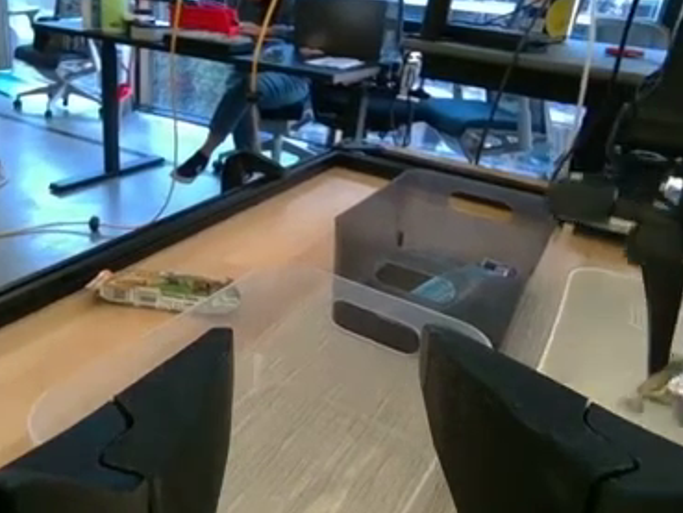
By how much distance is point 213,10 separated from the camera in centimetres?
229.2

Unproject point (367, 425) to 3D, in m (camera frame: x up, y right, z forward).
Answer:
(-0.101, 0.014, 0.366)

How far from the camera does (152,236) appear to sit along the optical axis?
1.734ft

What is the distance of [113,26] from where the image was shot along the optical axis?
230.3cm

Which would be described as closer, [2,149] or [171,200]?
[171,200]

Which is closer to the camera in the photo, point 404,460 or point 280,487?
point 280,487

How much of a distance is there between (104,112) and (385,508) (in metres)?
3.006

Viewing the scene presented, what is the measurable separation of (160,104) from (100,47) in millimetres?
1062

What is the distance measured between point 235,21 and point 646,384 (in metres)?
2.332

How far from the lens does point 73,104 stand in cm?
402.4

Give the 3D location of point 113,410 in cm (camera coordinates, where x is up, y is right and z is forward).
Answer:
(-1.8, -2.7, 6.9)

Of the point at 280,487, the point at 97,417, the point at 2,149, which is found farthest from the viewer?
the point at 2,149

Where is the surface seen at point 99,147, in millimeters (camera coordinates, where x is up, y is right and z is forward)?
(649, -1441, 3395)

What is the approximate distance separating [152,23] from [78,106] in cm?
209.7

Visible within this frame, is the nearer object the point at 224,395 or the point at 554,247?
the point at 224,395

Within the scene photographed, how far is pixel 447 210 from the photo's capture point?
0.594 m

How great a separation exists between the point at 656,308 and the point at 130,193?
2.813m

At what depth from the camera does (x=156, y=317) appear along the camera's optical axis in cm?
43.5

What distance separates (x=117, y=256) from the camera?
0.490 m

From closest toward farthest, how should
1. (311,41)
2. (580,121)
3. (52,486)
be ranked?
(52,486) < (580,121) < (311,41)

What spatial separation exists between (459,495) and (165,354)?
32.2cm

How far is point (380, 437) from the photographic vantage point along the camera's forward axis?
35.8 centimetres

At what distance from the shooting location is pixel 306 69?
1989 millimetres
